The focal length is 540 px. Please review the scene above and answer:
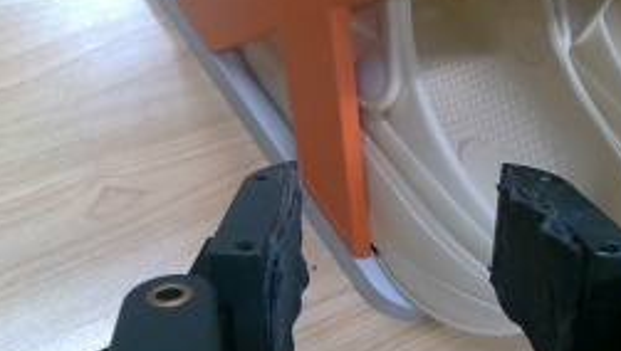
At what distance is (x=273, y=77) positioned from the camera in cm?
22.0

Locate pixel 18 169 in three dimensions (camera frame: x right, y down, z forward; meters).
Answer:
(-0.104, -0.002, 0.200)

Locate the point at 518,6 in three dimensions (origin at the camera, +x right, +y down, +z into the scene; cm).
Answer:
(8.2, -6.7, 21.0)

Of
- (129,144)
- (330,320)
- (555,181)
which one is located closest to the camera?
(555,181)

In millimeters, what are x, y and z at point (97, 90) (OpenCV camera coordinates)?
(-86, -34, 226)

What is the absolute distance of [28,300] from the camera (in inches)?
6.95

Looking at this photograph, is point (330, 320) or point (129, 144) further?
point (129, 144)

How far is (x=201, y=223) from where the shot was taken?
0.204 metres

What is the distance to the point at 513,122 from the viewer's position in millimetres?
207

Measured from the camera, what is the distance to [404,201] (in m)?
0.173

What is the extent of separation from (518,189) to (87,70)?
0.632ft

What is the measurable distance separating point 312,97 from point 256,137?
0.055 m

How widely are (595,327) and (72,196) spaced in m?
0.179

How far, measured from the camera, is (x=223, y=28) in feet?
0.712

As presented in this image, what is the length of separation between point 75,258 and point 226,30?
10.1 centimetres

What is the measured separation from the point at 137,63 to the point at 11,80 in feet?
0.158

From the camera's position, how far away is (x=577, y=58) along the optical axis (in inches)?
8.64

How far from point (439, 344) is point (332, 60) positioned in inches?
4.47

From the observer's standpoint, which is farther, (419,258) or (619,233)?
(419,258)

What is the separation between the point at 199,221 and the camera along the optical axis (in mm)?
205

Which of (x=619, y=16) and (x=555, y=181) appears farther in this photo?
(x=619, y=16)

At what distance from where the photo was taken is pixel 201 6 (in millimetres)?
226

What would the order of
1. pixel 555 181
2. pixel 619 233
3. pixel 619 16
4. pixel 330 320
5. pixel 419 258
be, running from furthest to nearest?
pixel 619 16 → pixel 330 320 → pixel 419 258 → pixel 555 181 → pixel 619 233
